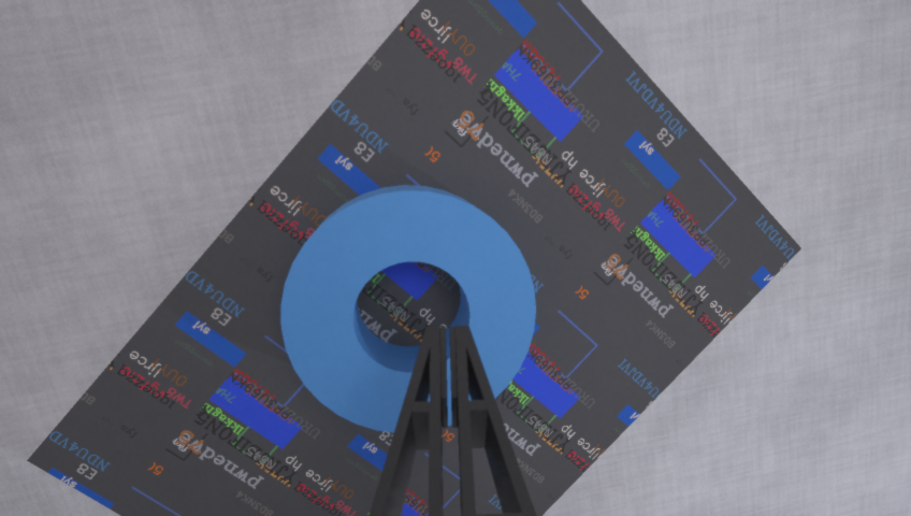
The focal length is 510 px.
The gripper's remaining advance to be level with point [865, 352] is 6.0 cm.
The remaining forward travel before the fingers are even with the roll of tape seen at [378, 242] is 3.1 cm.
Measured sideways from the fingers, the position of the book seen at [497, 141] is 1.6 cm right.
